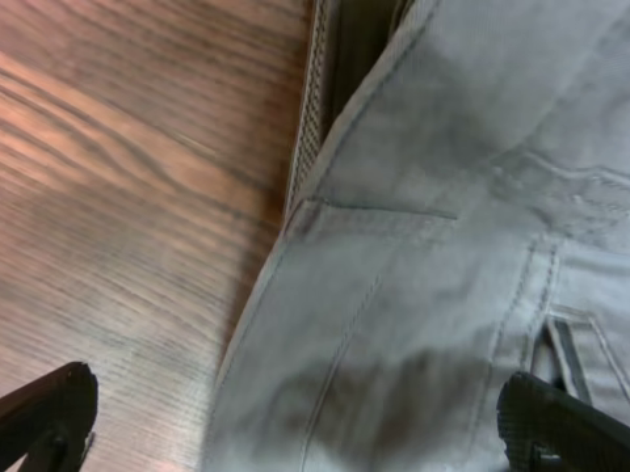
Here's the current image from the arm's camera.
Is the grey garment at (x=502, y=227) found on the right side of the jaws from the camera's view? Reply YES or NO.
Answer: YES
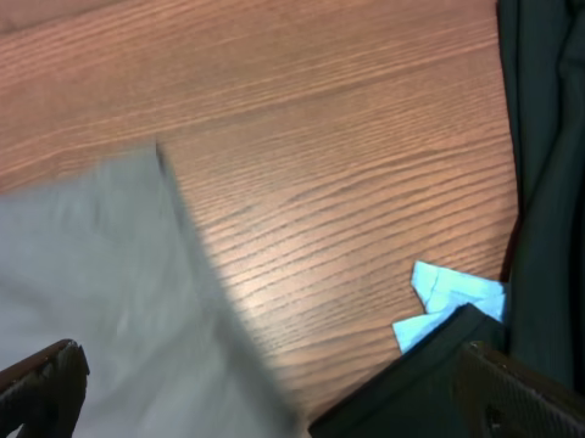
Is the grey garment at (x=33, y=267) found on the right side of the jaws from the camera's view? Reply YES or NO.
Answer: NO
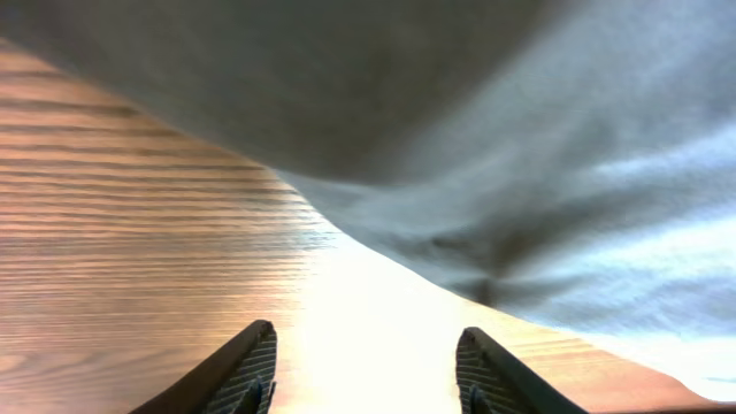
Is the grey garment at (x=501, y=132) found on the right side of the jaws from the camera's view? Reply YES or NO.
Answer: YES
